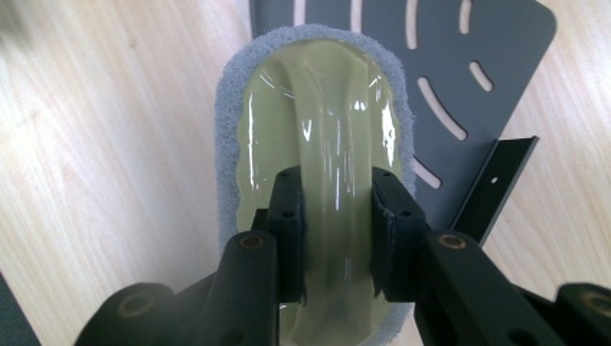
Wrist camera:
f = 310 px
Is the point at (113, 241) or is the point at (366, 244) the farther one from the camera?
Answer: The point at (113, 241), it's more distant.
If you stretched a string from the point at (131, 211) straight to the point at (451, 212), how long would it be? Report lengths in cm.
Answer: I get 23.5 centimeters.
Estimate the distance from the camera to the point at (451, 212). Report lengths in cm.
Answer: 23.5 centimeters, roughly.
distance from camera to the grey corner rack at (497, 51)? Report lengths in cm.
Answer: 22.7 centimeters, roughly.
